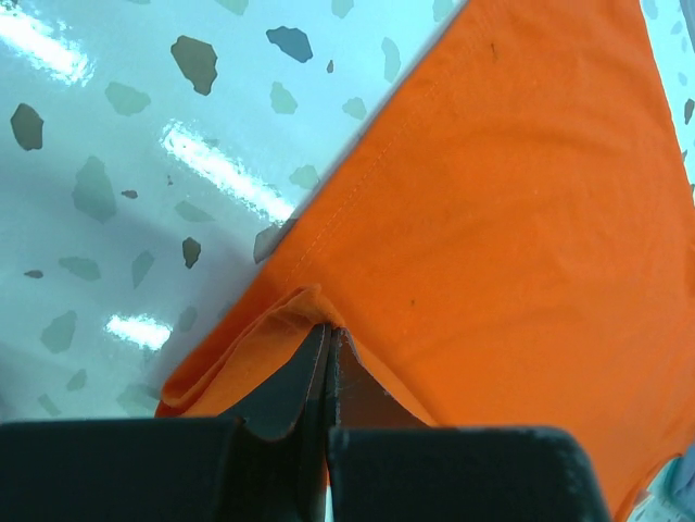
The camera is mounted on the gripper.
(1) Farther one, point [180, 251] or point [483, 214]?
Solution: point [483, 214]
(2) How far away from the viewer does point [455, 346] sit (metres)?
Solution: 0.265 m
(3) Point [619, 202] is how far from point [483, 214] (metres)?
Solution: 0.143 m
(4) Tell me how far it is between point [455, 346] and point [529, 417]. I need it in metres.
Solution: 0.125 m
